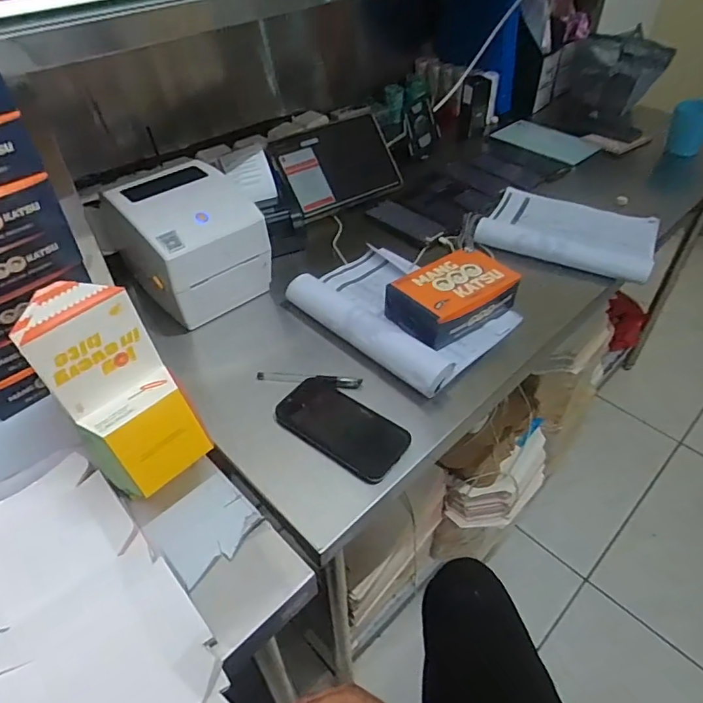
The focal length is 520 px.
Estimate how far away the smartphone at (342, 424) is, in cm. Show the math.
Edge pixels: (292, 390), (392, 467)
Real size across the line of sight ≈ 16.2 cm
Apparent size = sqrt((392 - 292)^2 + (467 - 390)^2) = 126 px
Distance from the camera = focal length * real size / apparent size = 520 * 16.2 / 126 = 66.9 cm
